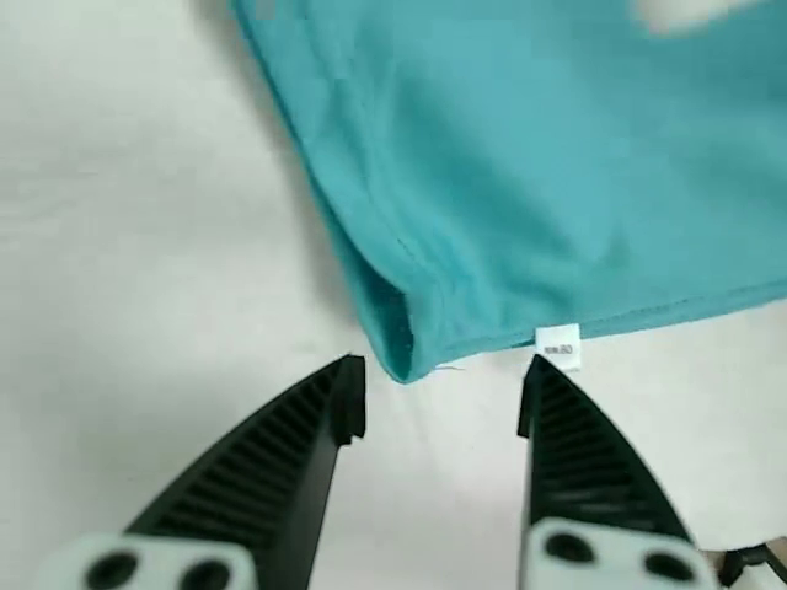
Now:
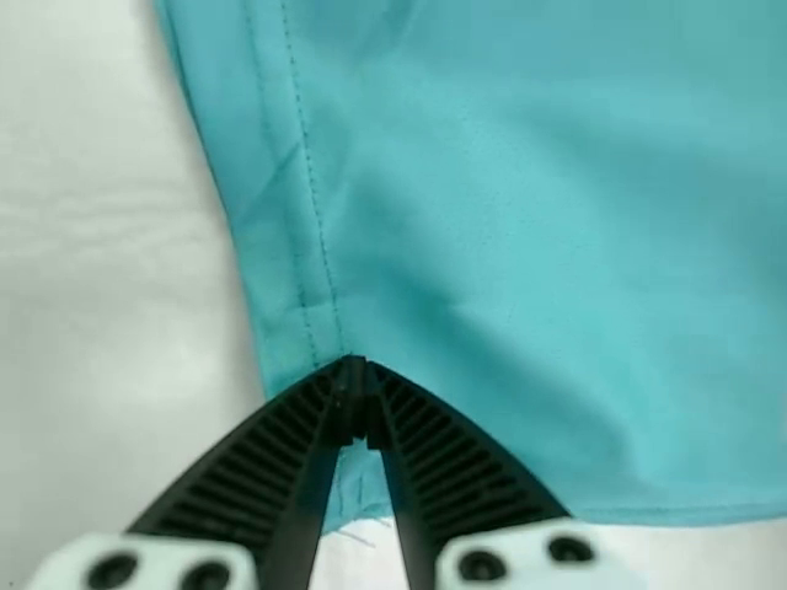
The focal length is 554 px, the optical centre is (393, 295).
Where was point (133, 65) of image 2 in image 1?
[163, 23]
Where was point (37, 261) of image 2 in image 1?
[122, 200]
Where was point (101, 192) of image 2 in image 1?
[159, 133]
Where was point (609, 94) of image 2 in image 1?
out of view
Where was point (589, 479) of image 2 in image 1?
[587, 288]
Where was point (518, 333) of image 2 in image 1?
[507, 179]
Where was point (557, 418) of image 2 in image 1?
[552, 243]
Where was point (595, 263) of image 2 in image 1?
[559, 108]
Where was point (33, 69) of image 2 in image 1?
[87, 43]
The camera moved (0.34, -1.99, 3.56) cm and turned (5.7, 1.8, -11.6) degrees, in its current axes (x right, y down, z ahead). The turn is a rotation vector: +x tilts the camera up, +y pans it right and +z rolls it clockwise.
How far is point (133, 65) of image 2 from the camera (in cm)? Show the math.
In image 1: (163, 23)
Lens distortion: small
With the camera's turn undone = (163, 23) rotated by (-5.7, -1.8, 11.6) degrees = (206, 45)
Parallax in x = 206 − 133 = 73 px
Pixels from centre = 206 − 393 = -187 px
Depth = (focal length × move right − pixels from centre × move ahead) ÷ parallax = (554 × 0.34 − (-187) × 3.56) ÷ 73 = (188.36 − (-665.72)) ÷ 73 = 854.08 ÷ 73 = 11.7 cm
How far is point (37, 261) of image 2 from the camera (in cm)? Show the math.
In image 1: (122, 200)
Lens distortion: small
With the camera's turn undone = (122, 200) rotated by (-5.7, -1.8, 11.6) degrees = (124, 201)
Parallax in x = 124 − 37 = 87 px
Pixels from centre = 124 − 393 = -269 px
Depth = (focal length × move right − pixels from centre × move ahead) ÷ parallax = (554 × 0.34 − (-269) × 3.56) ÷ 87 = (188.36 − (-957.64)) ÷ 87 = 1146 ÷ 87 = 13.2 cm
